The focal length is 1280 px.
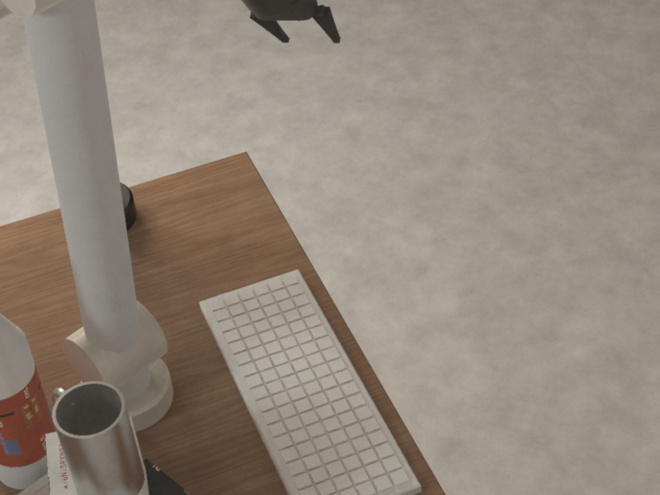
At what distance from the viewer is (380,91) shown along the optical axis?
2880 mm

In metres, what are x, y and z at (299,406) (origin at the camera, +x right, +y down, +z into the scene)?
(-0.034, 0.177, 1.432)

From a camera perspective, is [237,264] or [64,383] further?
[237,264]

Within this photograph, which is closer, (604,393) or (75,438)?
(75,438)

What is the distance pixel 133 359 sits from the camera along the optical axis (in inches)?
54.48

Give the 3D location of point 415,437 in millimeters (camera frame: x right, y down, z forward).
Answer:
(145, 323, 2179)

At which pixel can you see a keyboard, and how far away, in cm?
(305, 393), 144.9 cm

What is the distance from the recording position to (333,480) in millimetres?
1357

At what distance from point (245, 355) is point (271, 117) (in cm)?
140.5

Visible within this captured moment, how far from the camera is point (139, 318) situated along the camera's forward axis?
1393mm

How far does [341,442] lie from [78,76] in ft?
1.72

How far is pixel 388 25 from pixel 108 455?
207.2cm

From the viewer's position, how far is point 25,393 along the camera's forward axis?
130.6cm

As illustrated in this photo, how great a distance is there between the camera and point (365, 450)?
1.39 metres

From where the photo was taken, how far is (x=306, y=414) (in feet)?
4.67

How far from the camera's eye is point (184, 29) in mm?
3103

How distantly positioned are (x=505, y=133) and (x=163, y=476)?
158.7 centimetres

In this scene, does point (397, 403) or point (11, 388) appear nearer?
point (11, 388)
